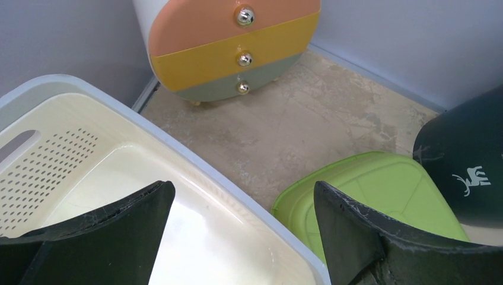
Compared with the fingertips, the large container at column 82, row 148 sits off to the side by 229 mm to the left.
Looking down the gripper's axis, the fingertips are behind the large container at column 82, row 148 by 147 mm.
